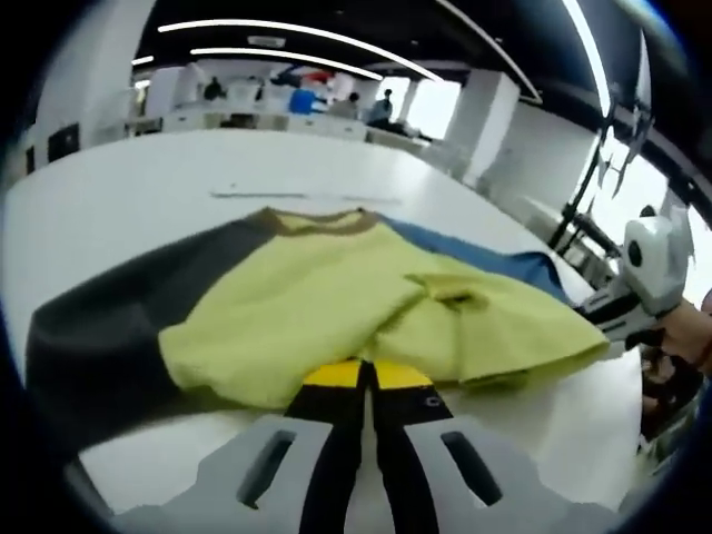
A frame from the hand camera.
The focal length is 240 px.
Prompt: please estimate depth for the spot at (423,96)
No need to be exact. Tell me briefly.
Response: About 468 cm from the camera.

Prompt: How far away from the viewer does the spot at (266,396) sit? No need to be exact. Tell me briefly.
Response: It's 8 cm away.

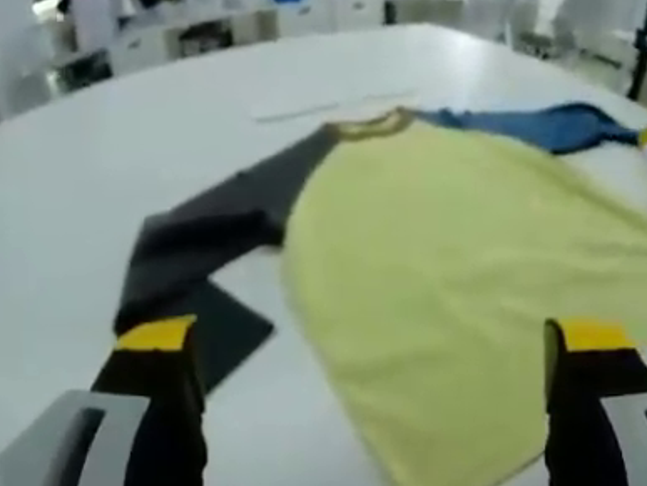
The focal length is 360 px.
Prompt: please estimate depth for the spot at (477,366)
No need to be exact. Tell me briefly.
Response: About 20 cm from the camera.

Prompt: How far away from the viewer does the spot at (171,42) sit? No need to be exact. Tell me briefly.
Response: It's 200 cm away.

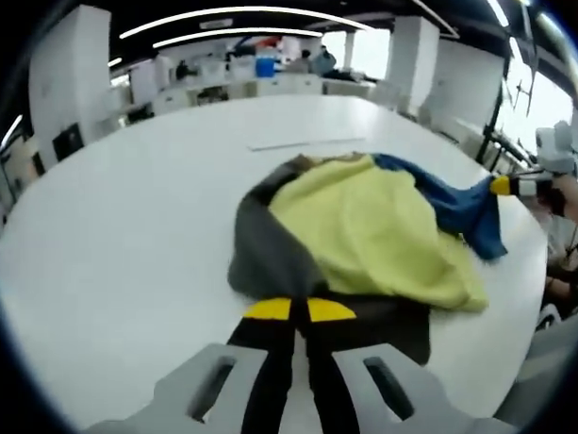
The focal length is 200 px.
Prompt: please estimate depth for the spot at (137,176)
No need to be exact. Tell me briefly.
Response: About 32 cm from the camera.

Prompt: How far away from the viewer does the spot at (277,176) sit? No need to be exact. Tell me briefly.
Response: It's 28 cm away.

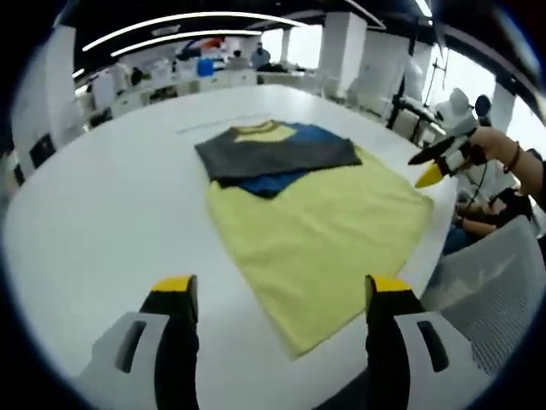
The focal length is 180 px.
Prompt: please estimate depth for the spot at (262,278)
No need to be exact. Tell me briefly.
Response: About 16 cm from the camera.

Prompt: How far away from the viewer does the spot at (363,86) sit? No need to be exact. Tell me briefly.
Response: It's 362 cm away.

